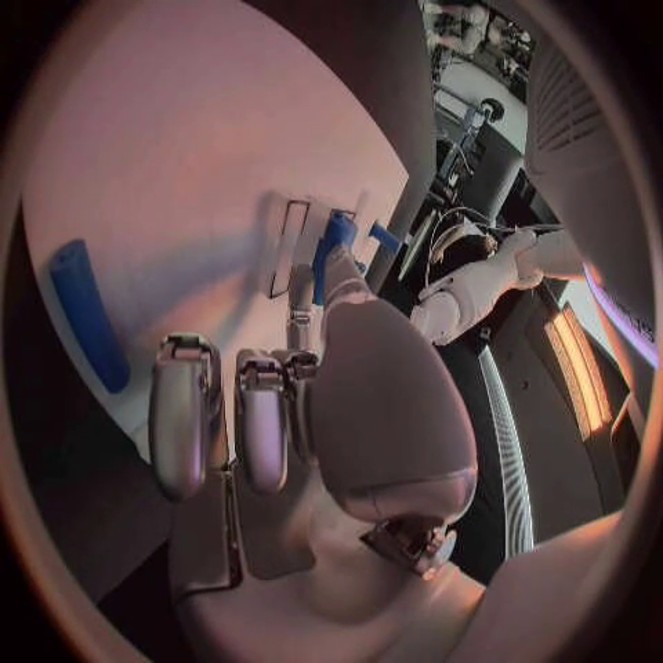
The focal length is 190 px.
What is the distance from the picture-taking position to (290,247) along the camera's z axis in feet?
0.368

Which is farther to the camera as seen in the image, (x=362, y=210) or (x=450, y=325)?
(x=450, y=325)

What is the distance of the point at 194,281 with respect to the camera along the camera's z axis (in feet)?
0.253

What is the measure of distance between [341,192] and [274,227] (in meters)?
0.072

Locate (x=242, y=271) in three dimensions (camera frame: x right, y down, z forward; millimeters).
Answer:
(-51, -29, 103)

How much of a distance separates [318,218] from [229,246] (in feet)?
0.187

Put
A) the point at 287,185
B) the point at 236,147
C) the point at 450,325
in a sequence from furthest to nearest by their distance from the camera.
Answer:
the point at 450,325 → the point at 287,185 → the point at 236,147

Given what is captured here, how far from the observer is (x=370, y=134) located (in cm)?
12.4

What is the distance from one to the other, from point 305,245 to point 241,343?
7.7cm

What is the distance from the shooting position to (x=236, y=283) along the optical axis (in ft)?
0.340

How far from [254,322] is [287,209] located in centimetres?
7.6

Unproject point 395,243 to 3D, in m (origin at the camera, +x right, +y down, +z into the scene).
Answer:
(0.088, -0.091, 0.221)

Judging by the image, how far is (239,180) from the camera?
7.0cm

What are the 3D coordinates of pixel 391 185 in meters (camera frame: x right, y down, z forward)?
(0.089, -0.162, 0.220)

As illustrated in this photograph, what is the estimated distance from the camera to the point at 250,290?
0.384 ft

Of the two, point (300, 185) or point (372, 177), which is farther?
point (372, 177)

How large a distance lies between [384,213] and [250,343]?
0.781 ft

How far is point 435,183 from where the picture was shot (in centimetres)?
54.7

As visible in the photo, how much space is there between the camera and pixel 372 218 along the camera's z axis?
0.223 meters

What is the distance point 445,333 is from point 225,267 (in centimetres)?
38.2

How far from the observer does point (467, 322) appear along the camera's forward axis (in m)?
0.339

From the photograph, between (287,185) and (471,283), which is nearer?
(287,185)

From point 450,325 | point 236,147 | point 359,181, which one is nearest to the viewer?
point 236,147
